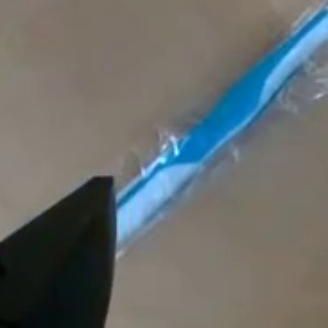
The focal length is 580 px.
From where the camera is, is the point at <31, 307> the more distant one compared to the wrapped blue toothbrush located at <301, 54>? Write 1 for yes and 0 for no. -> 0
I'm trying to tell which is farther from the camera, the point at <137, 70> or the point at <60, 251>. -> point at <137, 70>
I'd like the distance from the camera to the point at <24, 97>. In millimeters, please. -> 153
Estimate, in the real 3D scene, the distance from the wrapped blue toothbrush located at <301, 54> to the point at <83, 41>. In millimeters, please. -> 55
From where this photo was taken, how far away is the point at <63, 56>, in millimeters? -> 147
If you measured straight from the point at <63, 56> to the point at <24, 97> with a ruler, what would you get, in millimeters? -> 16
What's the distance to the point at <190, 199> from the camera position, in millimeters? -> 167
